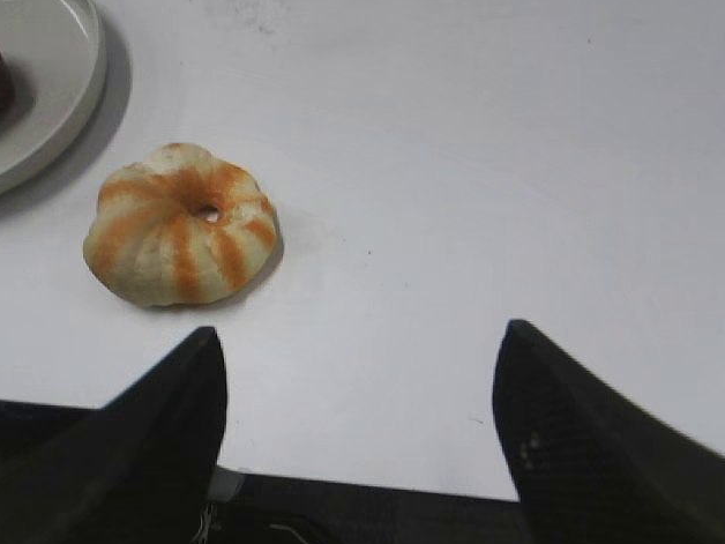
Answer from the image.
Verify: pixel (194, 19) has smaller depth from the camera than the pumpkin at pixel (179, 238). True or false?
false
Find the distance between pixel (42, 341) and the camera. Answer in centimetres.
Approximately 33.3 centimetres.
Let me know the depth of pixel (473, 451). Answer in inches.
About 11.7 inches from the camera.
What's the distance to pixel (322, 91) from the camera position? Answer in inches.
About 15.1 inches.
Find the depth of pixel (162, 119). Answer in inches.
15.0 inches, roughly.
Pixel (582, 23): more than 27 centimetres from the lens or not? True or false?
true
